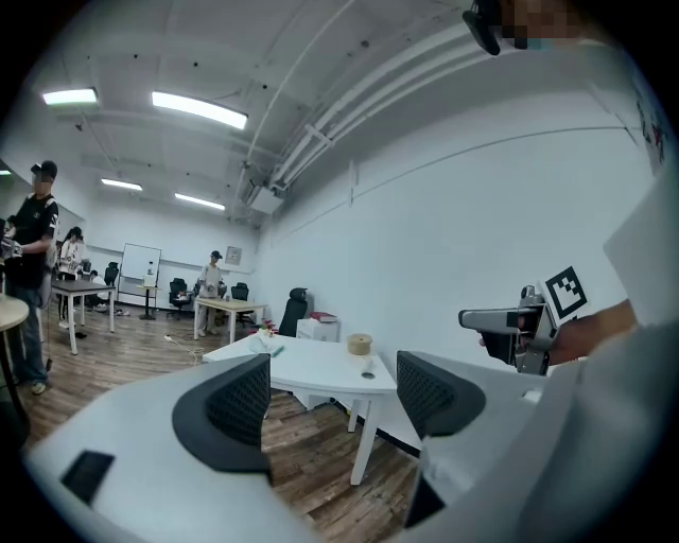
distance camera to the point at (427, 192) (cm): 102.6
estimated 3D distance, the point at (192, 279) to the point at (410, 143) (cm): 589.8
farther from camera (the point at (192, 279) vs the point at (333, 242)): point at (192, 279)
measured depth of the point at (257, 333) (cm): 115.6
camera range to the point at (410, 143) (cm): 116.9
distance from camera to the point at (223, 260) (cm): 451.6
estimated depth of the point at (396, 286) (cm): 114.1
